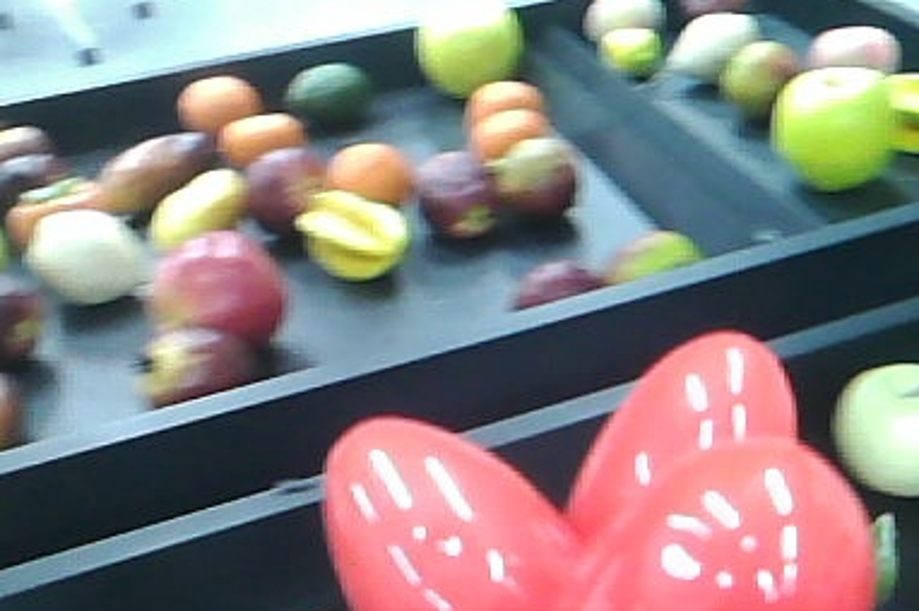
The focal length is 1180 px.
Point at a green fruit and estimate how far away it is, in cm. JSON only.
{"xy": [328, 95], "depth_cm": 131.1}
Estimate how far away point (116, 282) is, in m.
1.031
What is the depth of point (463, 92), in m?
1.370
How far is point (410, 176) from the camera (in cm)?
111.7
